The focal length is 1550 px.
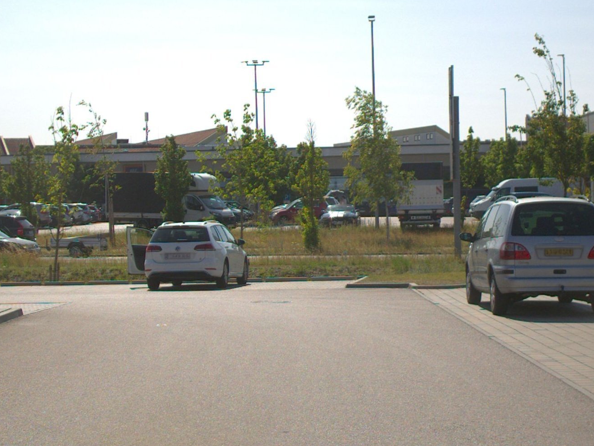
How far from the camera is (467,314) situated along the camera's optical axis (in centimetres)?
2335

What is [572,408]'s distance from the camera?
12.1 metres

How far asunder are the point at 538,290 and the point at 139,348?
7.88 meters

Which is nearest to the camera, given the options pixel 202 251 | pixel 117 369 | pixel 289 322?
pixel 117 369

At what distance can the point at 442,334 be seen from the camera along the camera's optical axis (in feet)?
63.4

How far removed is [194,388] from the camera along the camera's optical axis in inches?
509

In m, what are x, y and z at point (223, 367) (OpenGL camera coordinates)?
(-0.70, -1.35, -14.63)

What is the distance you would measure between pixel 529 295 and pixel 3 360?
10.3 metres

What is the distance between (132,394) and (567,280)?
11249mm

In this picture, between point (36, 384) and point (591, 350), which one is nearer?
point (36, 384)

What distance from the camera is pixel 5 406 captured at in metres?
11.6

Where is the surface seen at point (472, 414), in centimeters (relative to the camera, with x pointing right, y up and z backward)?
(131, -142, -1159)

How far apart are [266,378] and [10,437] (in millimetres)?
4191

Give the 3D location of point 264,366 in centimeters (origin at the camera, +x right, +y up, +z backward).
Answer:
(-31, -137, -1496)

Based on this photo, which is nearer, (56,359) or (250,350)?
(56,359)

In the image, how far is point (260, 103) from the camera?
41853 mm

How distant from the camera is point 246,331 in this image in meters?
19.1

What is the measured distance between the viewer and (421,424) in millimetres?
10949

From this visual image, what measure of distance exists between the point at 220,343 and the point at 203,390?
4.60 meters

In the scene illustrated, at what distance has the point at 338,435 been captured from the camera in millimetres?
10398

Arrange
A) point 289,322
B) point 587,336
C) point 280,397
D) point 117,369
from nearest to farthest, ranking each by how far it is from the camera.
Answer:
point 280,397
point 117,369
point 587,336
point 289,322

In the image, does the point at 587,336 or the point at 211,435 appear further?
the point at 587,336

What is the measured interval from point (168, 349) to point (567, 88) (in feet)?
89.2
